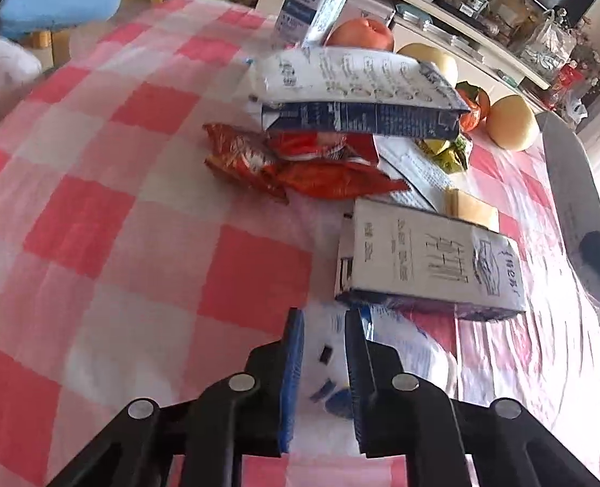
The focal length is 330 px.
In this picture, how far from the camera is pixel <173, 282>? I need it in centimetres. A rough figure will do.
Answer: 16 centimetres
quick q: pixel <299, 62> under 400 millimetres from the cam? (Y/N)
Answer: Y
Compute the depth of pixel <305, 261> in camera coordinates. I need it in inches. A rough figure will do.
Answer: 8 inches
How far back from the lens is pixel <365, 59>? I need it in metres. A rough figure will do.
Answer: 0.18 metres
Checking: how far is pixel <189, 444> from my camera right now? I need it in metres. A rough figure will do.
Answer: 0.06 metres
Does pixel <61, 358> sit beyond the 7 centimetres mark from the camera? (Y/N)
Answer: Y
